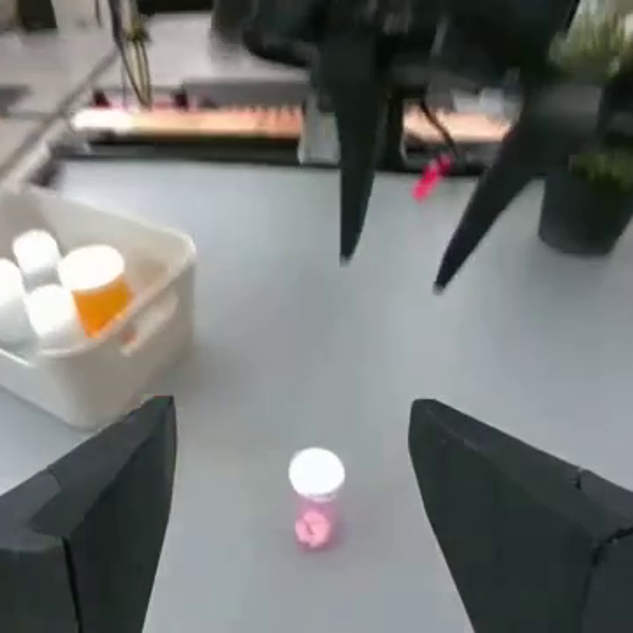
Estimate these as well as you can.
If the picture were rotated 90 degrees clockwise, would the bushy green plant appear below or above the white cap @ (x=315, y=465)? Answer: below
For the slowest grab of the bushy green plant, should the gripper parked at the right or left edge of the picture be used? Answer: left
